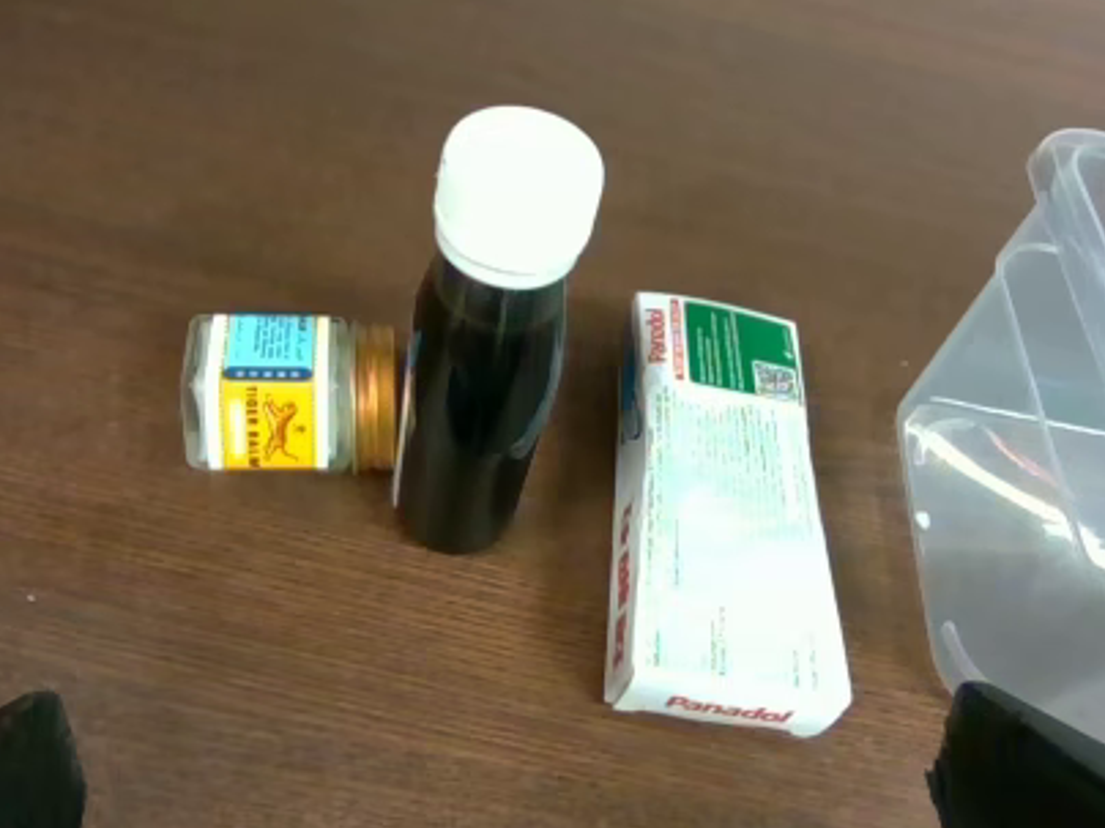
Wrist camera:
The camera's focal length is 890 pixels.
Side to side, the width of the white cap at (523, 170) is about 2.9 centimeters.
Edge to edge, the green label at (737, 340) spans 3.3 centimeters.
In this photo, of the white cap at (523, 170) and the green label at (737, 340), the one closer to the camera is the white cap.
